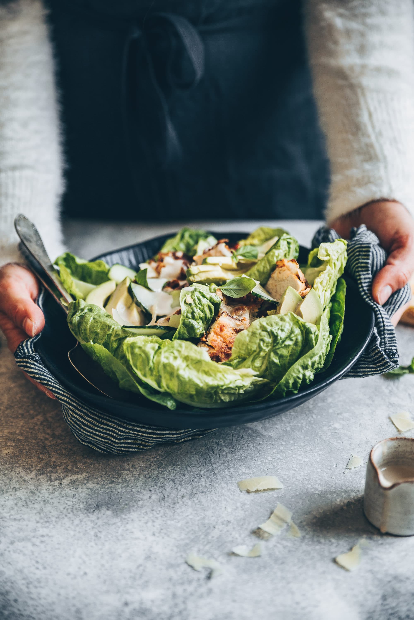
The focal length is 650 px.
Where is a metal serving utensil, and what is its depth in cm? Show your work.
Pixel: (63, 301)
Endpoints: (18, 215), (111, 397)
Size in the image = √((111 − 18)² + (397 − 215)²) = 204 px
Real size ≈ 20.1 cm
Depth = focal length × real size / size in the image = 650 × 20.1 / 204 = 64.0 cm
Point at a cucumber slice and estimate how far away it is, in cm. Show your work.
Pixel: (150, 330)
Endpoints: (123, 328), (174, 332)
Size in the image = √((174 − 123)² + (332 − 328)²) = 51 px
Real size ≈ 4.3 cm
Depth = focal length × real size / size in the image = 650 × 4.3 / 51 = 54.8 cm
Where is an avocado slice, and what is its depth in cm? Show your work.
Pixel: (207, 274)
Endpoints: (186, 274), (233, 276)
Size in the image = √((233 − 186)² + (276 − 274)²) = 47 px
Real size ≈ 4.4 cm
Depth = focal length × real size / size in the image = 650 × 4.4 / 47 = 60.9 cm
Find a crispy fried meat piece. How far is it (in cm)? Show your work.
Pixel: (229, 325)
Endpoints: (208, 354), (252, 295)
Size in the image = √((252 − 208)² + (354 − 295)²) = 74 px
Real size ≈ 6.1 cm
Depth = focal length × real size / size in the image = 650 × 6.1 / 74 = 53.6 cm
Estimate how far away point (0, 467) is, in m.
0.54
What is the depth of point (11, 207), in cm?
77.5
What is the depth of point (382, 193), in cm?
75.6
